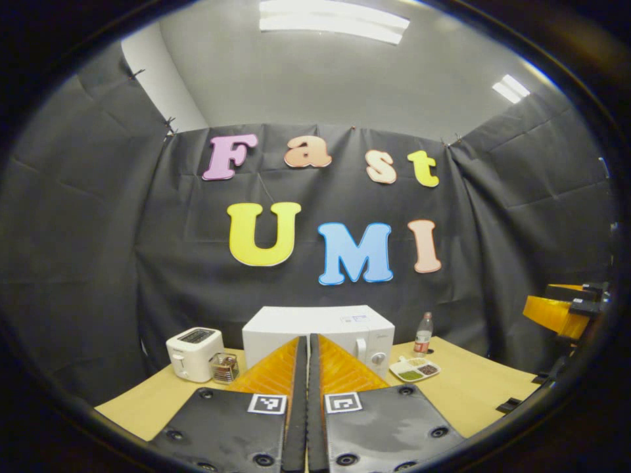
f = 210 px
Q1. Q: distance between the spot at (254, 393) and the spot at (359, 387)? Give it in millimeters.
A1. about 49 millimeters

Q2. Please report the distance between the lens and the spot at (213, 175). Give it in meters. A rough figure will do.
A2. about 1.00 meters

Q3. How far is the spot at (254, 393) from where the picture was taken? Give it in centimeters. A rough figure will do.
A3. about 6 centimeters

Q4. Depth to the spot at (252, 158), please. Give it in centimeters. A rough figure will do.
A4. about 105 centimeters

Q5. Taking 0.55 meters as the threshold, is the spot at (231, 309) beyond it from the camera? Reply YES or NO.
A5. YES

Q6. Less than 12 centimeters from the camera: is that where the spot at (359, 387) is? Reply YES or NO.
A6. YES

